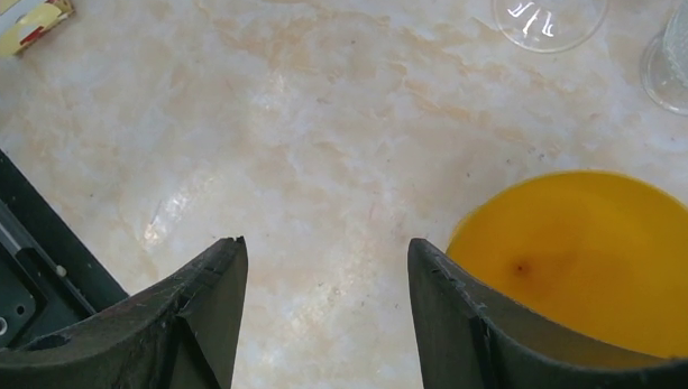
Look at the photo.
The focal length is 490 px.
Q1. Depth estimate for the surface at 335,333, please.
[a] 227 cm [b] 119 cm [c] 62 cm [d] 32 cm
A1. d

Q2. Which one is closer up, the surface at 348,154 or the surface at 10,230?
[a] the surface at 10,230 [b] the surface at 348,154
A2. b

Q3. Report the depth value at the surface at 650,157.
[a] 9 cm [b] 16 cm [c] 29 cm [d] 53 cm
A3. c

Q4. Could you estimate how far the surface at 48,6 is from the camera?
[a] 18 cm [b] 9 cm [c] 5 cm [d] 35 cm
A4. d

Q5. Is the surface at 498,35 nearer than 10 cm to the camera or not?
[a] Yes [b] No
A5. b

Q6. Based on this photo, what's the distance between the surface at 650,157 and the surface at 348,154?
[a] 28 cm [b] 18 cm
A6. b

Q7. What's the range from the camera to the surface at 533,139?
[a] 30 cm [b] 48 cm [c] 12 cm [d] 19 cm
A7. a

